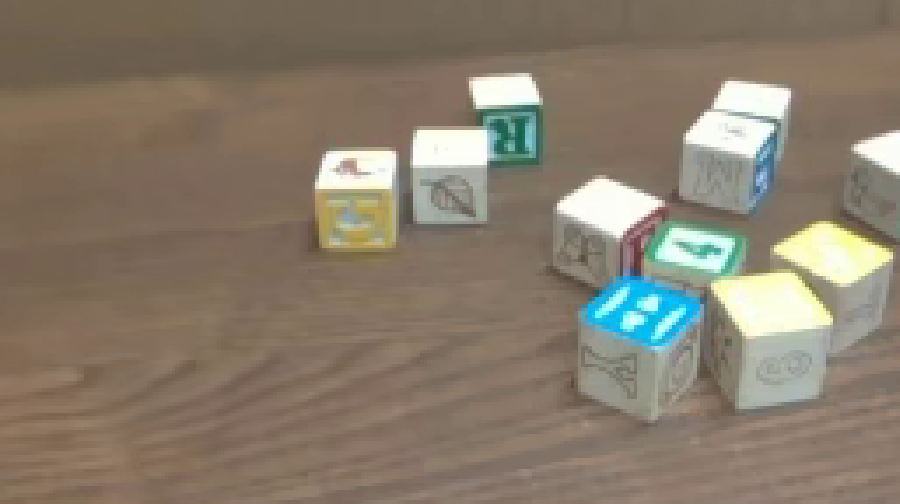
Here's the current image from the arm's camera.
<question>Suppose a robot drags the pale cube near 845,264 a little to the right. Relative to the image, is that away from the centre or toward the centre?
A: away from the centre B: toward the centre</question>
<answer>A</answer>
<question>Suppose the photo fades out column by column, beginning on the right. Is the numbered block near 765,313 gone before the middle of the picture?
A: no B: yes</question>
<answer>B</answer>
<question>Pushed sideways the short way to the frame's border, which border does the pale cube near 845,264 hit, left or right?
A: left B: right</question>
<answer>B</answer>
